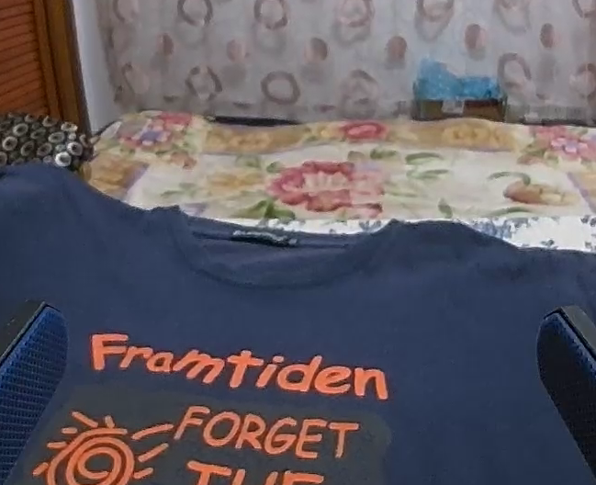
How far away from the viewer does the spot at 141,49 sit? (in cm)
About 221.3 cm.

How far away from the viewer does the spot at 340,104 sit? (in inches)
About 85.8 in.

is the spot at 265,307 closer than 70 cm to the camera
Yes.

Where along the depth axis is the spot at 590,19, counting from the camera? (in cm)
About 178.7 cm.

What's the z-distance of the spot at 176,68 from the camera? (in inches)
About 87.8 in.

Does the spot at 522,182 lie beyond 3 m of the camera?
No.

